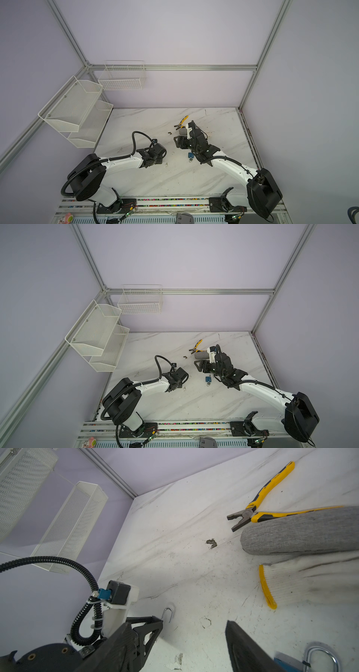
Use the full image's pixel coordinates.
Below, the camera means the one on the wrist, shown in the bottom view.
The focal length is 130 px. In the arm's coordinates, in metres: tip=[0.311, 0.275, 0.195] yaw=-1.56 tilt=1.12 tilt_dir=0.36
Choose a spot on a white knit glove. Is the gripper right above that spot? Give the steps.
White knit glove: pixel (310, 579)
Going straight down, the gripper lands at: (235, 632)
Offset right in the picture ~ 0.121 m
Offset up in the picture ~ 0.059 m
Picture right, in the arm's axes = (cos(yaw), sin(yaw)) = (cos(-1.56), sin(-1.56)) = (0.011, -1.000)
Picture up, in the arm's axes = (-sin(yaw), cos(yaw)) = (1.000, 0.011)
Move = offset right * picture right + offset up * picture up = 0.121 * (0.011, -1.000) + 0.059 * (1.000, 0.011) = (0.060, -0.120) m
Goal = tip + move = (0.311, 0.275) + (0.060, -0.120) = (0.371, 0.155) m
Distance to move = sqrt(0.060**2 + (-0.120)**2) = 0.134 m
Lined up (within 0.02 m)? 0.134 >= 0.02, so no
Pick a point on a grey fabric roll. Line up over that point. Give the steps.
Grey fabric roll: pixel (301, 533)
Going straight down, the gripper lands at: (235, 632)
Offset right in the picture ~ 0.131 m
Offset up in the picture ~ 0.119 m
Picture right, in the arm's axes = (cos(yaw), sin(yaw)) = (cos(-1.56), sin(-1.56)) = (0.011, -1.000)
Picture up, in the arm's axes = (-sin(yaw), cos(yaw)) = (1.000, 0.011)
Move = offset right * picture right + offset up * picture up = 0.131 * (0.011, -1.000) + 0.119 * (1.000, 0.011) = (0.120, -0.130) m
Goal = tip + move = (0.311, 0.275) + (0.120, -0.130) = (0.431, 0.145) m
Distance to move = sqrt(0.120**2 + (-0.130)**2) = 0.177 m
Lined up before moving (within 0.02 m)? 0.177 >= 0.02, so no
